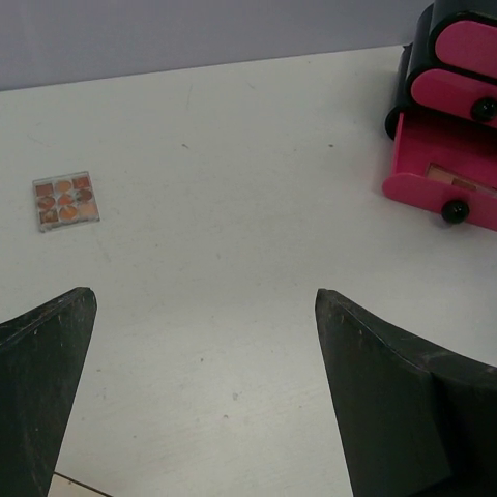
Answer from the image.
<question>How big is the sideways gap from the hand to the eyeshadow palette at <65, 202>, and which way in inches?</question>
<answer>left by 6.8</answer>
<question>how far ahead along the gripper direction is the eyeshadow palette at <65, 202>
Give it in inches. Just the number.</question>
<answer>10.2</answer>
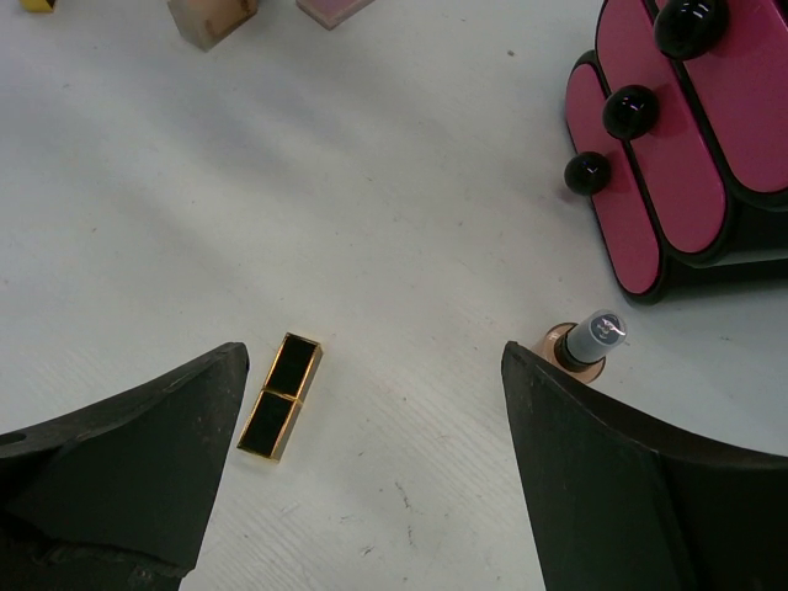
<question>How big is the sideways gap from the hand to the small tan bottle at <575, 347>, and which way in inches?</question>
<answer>right by 3.9</answer>
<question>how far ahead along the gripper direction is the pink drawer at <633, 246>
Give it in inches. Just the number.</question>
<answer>5.7</answer>
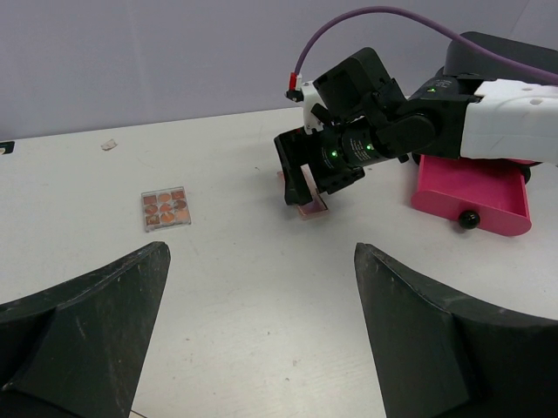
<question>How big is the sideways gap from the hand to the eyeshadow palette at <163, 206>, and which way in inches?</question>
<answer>left by 6.4</answer>
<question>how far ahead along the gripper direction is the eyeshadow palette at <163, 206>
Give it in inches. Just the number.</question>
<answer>9.9</answer>
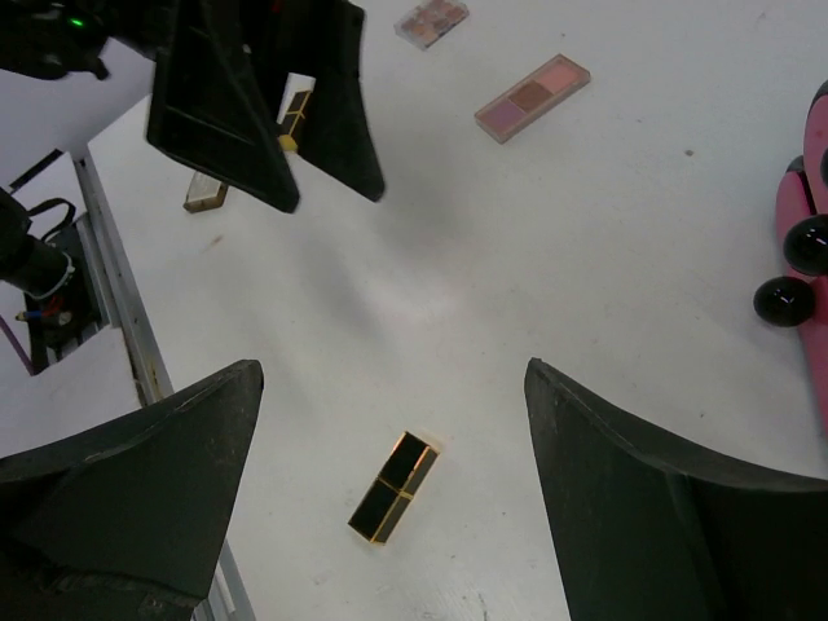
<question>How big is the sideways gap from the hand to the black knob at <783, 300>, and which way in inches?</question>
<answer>right by 8.7</answer>
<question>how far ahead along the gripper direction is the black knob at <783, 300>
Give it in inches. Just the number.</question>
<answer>4.4</answer>
